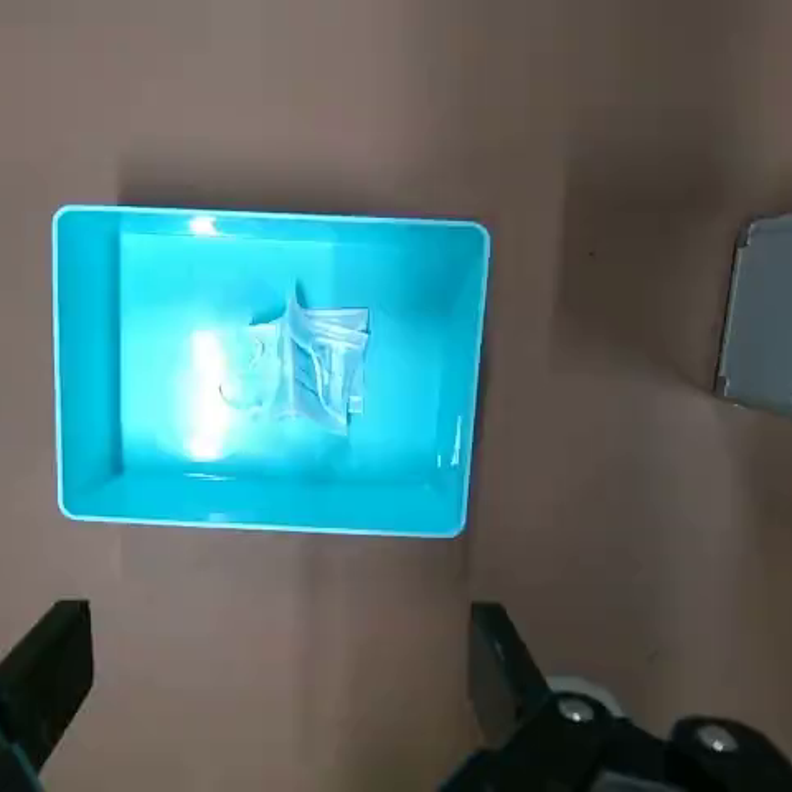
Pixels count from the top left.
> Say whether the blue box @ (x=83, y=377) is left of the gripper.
yep
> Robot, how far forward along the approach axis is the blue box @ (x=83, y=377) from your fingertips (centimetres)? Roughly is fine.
37 cm
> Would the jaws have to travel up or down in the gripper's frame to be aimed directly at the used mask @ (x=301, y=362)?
up
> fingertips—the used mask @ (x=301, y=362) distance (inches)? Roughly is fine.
16 in
